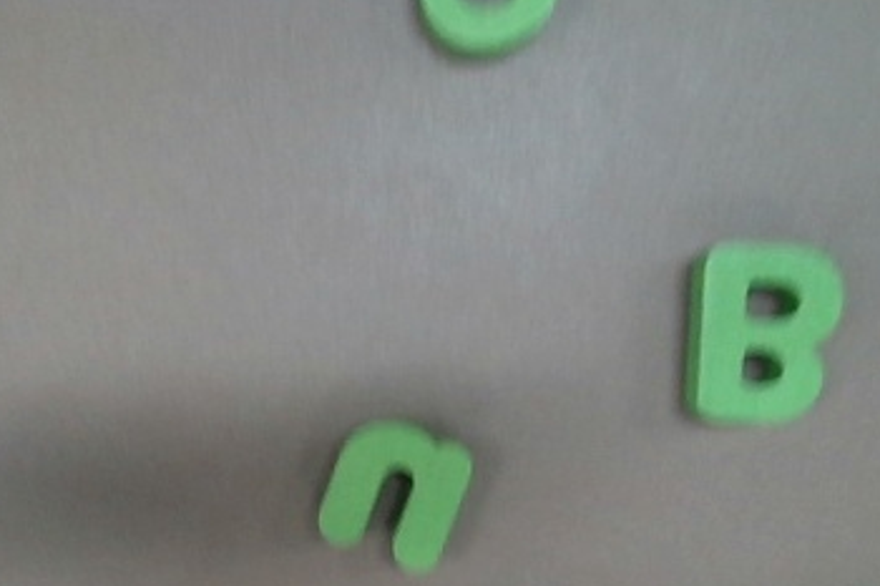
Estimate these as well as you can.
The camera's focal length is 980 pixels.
Check whether the width of the green letter at pixel (727, 338) is under 40 millimetres. -> yes
Report the depth value at the green letter at pixel (727, 338). In mm, please. Tell me briefly. -> About 171 millimetres.
